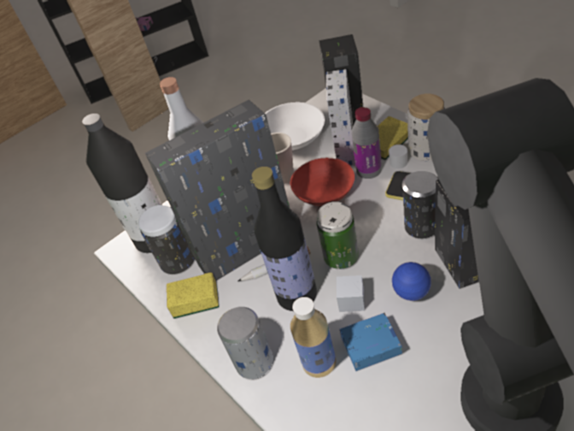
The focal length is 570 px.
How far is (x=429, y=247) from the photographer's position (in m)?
1.058

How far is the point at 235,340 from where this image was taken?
85.4 cm

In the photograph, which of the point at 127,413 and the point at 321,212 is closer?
the point at 321,212

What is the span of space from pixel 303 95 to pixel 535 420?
82.93 inches

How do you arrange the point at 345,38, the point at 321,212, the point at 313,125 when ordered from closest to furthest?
the point at 321,212, the point at 345,38, the point at 313,125

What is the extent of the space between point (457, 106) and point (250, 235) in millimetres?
571

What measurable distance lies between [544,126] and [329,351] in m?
0.486

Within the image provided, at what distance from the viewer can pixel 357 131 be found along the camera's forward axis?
1133mm

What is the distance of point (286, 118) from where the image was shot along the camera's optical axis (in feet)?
4.529

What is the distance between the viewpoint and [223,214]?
1.006 meters

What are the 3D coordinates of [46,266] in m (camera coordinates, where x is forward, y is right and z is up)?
(2.219, -0.924, -0.196)

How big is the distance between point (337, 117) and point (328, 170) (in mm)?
127

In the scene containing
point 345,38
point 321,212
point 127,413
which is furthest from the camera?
point 127,413

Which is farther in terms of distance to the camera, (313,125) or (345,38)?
(313,125)

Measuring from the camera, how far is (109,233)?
2.283 meters

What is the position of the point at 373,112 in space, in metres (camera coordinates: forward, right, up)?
(1.362, 0.208, 0.247)

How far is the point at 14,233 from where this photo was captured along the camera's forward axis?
7.816 ft

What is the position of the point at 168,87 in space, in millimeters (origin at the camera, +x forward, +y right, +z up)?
(1034, -213, 230)

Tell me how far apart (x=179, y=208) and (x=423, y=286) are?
0.424 m

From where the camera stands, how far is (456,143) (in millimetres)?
561

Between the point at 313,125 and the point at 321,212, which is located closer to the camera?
the point at 321,212

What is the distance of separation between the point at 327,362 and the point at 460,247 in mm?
280

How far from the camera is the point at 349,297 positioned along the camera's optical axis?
3.157 ft
